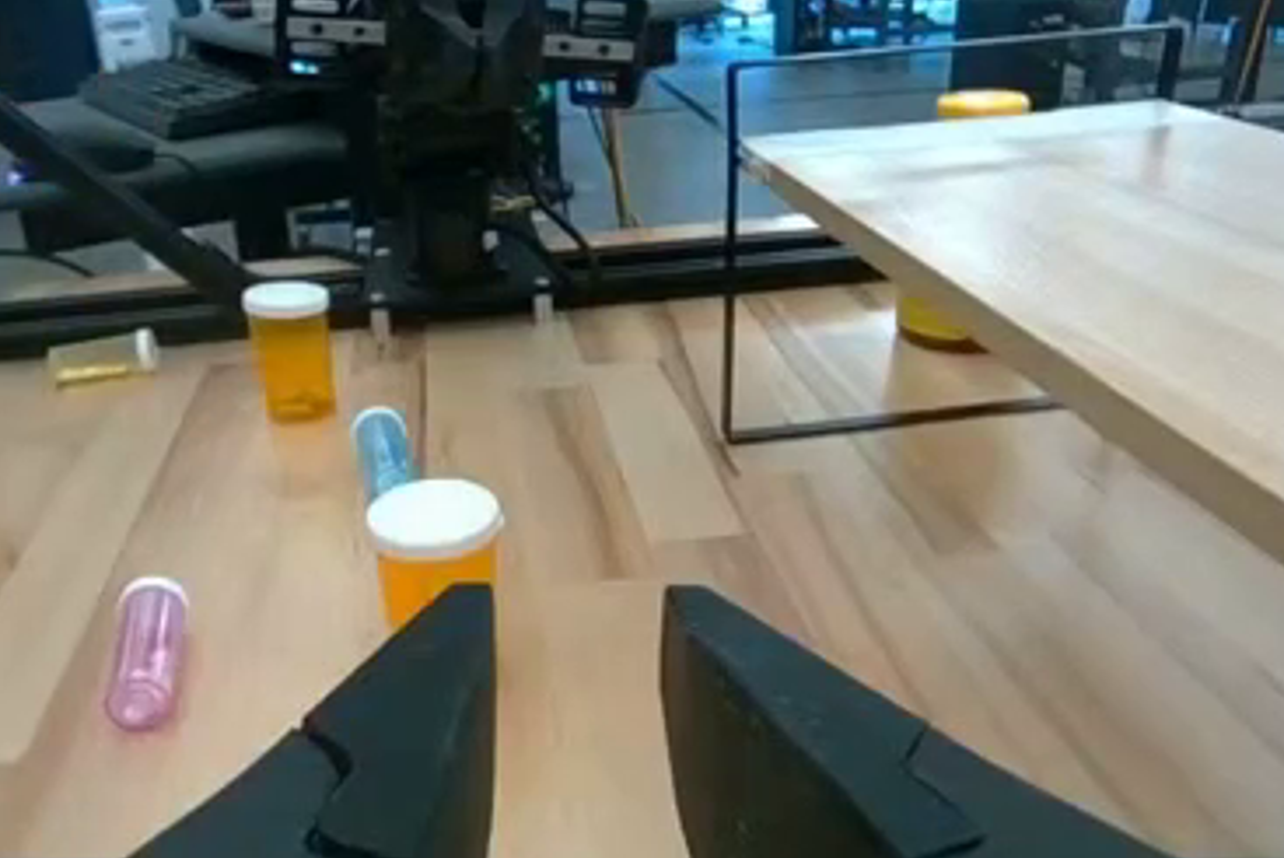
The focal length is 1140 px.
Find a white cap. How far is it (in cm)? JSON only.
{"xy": [432, 523], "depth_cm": 37.3}
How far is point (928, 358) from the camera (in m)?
0.635
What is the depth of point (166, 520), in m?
0.531
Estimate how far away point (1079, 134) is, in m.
0.462
